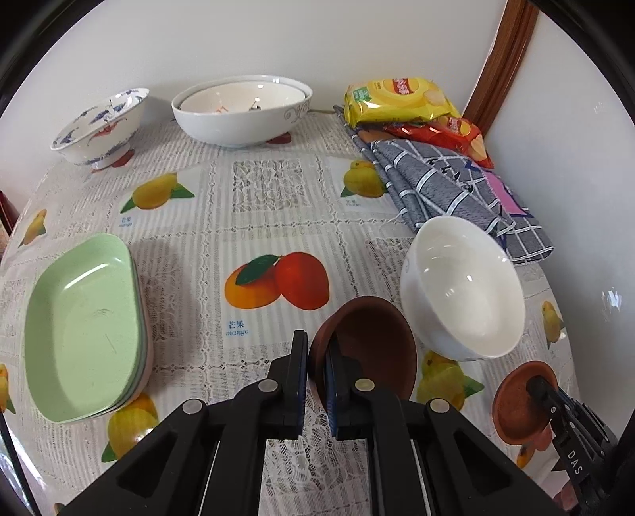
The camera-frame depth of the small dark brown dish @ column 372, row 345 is 136 millimeters.
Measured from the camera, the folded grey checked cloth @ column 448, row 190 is 203 millimeters away.
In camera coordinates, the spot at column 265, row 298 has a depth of 186 millimeters.
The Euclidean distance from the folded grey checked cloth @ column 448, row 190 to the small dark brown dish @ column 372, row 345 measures 172 millimeters.
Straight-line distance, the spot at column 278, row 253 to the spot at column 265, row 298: 43 millimeters.
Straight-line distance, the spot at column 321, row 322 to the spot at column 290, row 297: 31 millimeters.
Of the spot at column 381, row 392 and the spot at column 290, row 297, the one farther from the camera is the spot at column 290, row 297.
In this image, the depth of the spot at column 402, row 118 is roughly 304 millimeters.
